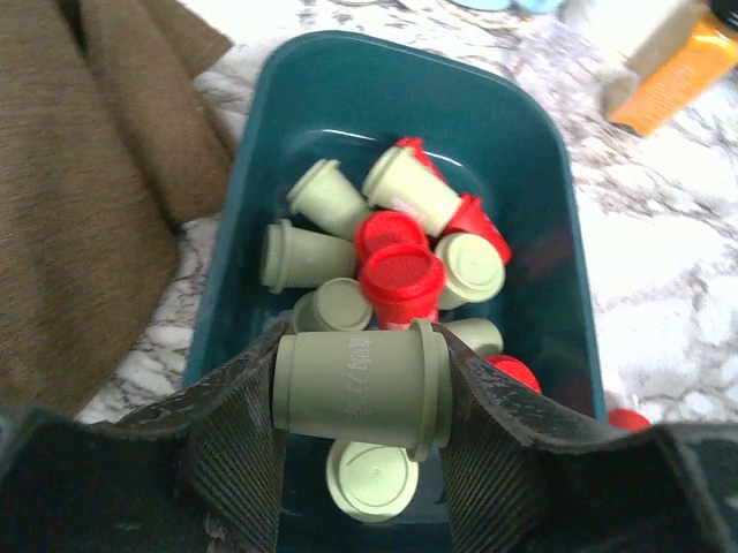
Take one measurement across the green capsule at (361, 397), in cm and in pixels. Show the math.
Real size ≈ 2.8 cm
Endpoints: (357, 332), (364, 441)
Size in the image = √((364 − 357)² + (441 − 332)²) = 109 px
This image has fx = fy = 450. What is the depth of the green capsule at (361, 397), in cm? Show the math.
Distance = focal length × real size ÷ size in the image = 450 × 2.8 ÷ 109 = 11.6 cm
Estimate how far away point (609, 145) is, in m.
0.355
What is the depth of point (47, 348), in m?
0.148
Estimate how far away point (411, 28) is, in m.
0.345
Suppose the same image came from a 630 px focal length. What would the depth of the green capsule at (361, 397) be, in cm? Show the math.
Distance = focal length × real size ÷ size in the image = 630 × 2.8 ÷ 109 = 16.2 cm
